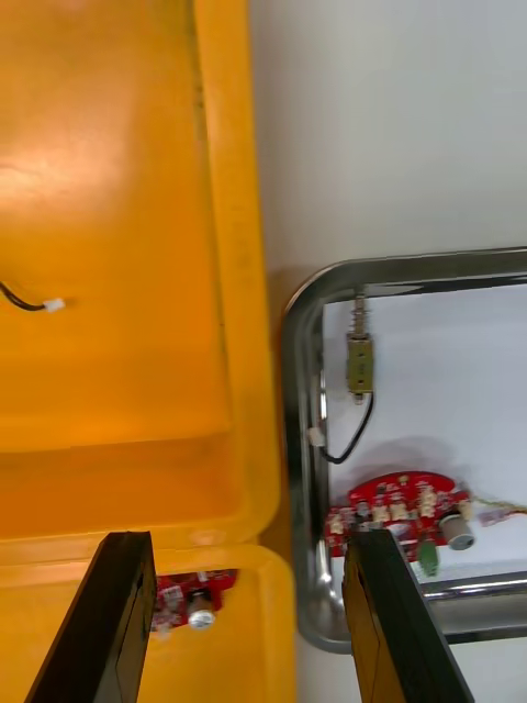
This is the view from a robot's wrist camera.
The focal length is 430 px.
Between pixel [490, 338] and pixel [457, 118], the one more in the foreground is pixel [457, 118].
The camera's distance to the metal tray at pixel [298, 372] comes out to 9.0 in.
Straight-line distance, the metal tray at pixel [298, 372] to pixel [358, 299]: 2.0 in.
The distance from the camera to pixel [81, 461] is 9.4 in.
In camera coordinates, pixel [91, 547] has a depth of 7.6 in.
